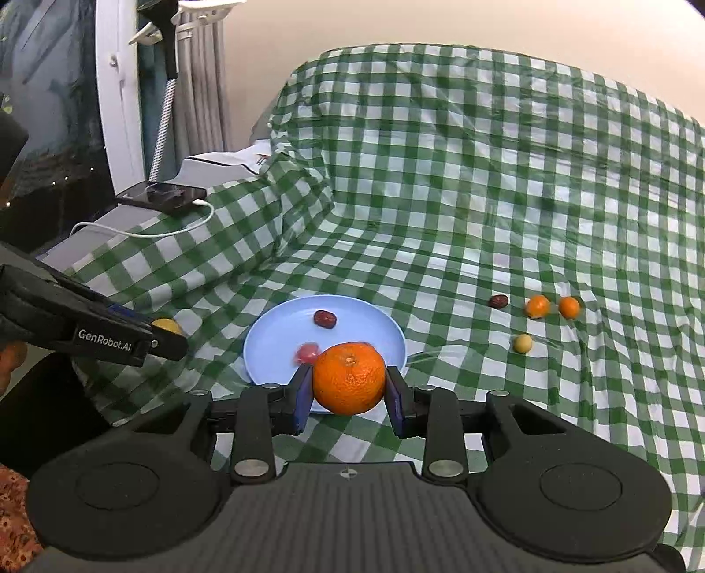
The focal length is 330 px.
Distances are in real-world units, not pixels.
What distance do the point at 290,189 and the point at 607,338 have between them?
24.02 inches

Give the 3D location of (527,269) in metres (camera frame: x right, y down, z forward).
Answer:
(0.332, -0.049, 0.556)

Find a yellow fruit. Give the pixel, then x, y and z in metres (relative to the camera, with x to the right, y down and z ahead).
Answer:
[523, 343], at (0.235, 0.065, 0.400)

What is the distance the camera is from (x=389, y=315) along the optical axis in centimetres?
47.7

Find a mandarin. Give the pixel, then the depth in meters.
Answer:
(349,378), 0.128 meters

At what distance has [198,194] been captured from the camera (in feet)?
1.430

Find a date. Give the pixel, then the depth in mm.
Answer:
[498, 301], 475 mm

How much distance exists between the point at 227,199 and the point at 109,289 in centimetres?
25.0

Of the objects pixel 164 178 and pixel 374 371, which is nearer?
pixel 374 371

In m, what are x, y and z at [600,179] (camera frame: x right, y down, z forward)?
(0.516, -0.239, 0.505)

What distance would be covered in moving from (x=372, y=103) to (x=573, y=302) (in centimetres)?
56.6

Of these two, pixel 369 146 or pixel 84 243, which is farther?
pixel 369 146

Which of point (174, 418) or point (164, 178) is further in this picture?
point (164, 178)

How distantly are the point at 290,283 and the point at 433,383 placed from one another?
0.280 metres

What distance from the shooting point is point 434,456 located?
0.062 meters

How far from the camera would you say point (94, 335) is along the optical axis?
10.7 centimetres

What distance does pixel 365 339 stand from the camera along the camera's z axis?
427 millimetres

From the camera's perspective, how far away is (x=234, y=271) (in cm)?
47.6

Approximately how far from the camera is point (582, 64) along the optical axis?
49.5 centimetres

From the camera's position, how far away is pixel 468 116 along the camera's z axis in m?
0.576
